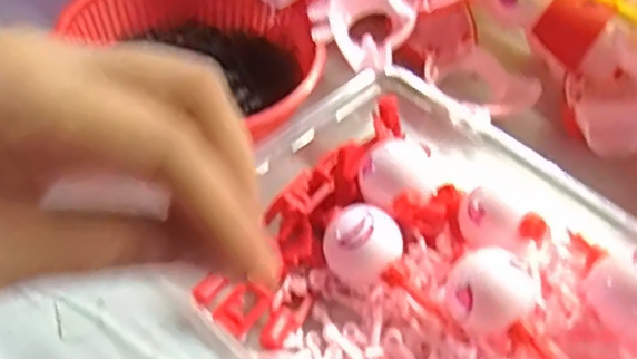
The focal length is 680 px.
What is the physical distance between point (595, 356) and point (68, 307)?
0.728 ft

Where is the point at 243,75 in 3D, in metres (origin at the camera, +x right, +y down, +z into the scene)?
(-0.043, -0.059, 0.384)

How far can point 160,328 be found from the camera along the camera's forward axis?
0.298 m

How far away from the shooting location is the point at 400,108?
1.138 ft

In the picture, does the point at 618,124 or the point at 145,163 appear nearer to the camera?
the point at 145,163

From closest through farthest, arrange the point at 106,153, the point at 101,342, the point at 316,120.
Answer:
the point at 106,153 < the point at 101,342 < the point at 316,120

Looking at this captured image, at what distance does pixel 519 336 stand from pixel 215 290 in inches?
5.04

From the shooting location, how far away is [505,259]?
0.887 ft

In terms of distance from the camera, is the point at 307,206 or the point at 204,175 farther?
the point at 307,206

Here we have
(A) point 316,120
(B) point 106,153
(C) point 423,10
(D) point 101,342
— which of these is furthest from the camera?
(C) point 423,10

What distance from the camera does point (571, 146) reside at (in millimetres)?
387

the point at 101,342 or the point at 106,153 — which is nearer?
the point at 106,153

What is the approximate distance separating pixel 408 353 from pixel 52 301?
156 mm

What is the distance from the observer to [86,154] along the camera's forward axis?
0.154m

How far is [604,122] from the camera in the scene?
1.271 ft

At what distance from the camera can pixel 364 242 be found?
289mm

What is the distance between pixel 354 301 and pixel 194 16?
0.202 metres

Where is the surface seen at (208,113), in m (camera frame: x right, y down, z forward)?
(-0.029, -0.017, 0.177)

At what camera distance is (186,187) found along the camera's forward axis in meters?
0.164

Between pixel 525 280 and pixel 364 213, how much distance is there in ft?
0.236

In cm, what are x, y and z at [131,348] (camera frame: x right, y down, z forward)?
(-8.0, 7.2, 29.1)

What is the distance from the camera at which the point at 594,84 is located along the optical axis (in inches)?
15.67
